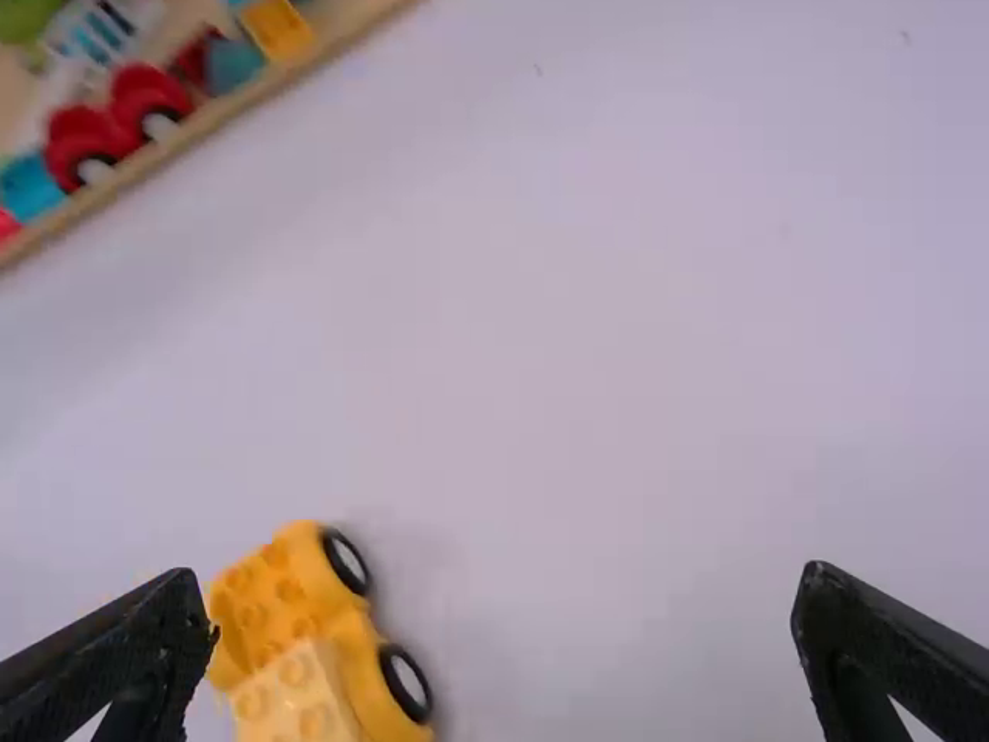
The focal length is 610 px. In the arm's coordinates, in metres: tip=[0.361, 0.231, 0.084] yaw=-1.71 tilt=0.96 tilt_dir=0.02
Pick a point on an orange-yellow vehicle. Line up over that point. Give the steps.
Orange-yellow vehicle: pixel (306, 671)
Spot straight below the gripper: (588, 649)
Offset right in the picture ≈ -0.080 m
Offset up in the picture ≈ -0.007 m
Picture right, in the arm's axes = (cos(yaw), sin(yaw)) = (cos(-1.71), sin(-1.71)) = (-0.139, -0.990)
Picture up, in the arm's axes = (-sin(yaw), cos(yaw)) = (0.990, -0.139)
Move = offset right · picture right + offset up · picture up = -0.080 · (-0.139, -0.990) + (-0.007) · (0.990, -0.139) = (0.004, 0.080) m
New position = tip + move = (0.361, 0.231) + (0.004, 0.080) = (0.365, 0.311) m
Distance to move = √(0.004² + 0.080²) = 0.080 m
Lined up before the move (within 0.02 m)? 0.080 ≥ 0.02, so no
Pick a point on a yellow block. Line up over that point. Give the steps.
Yellow block: pixel (275, 27)
Spot straight below the gripper: (588, 649)
Offset right in the picture ≈ -0.164 m
Offset up in the picture ≈ 0.358 m
Picture right, in the arm's axes = (cos(yaw), sin(yaw)) = (cos(-1.71), sin(-1.71)) = (-0.139, -0.990)
Picture up, in the arm's axes = (-sin(yaw), cos(yaw)) = (0.990, -0.139)
Move = offset right · picture right + offset up · picture up = -0.164 · (-0.139, -0.990) + 0.358 · (0.990, -0.139) = (0.377, 0.113) m
New position = tip + move = (0.361, 0.231) + (0.377, 0.113) = (0.738, 0.344) m
Distance to move = √(0.377² + 0.113²) = 0.394 m
Lined up before the move (within 0.02 m)? 0.394 ≥ 0.02, so no
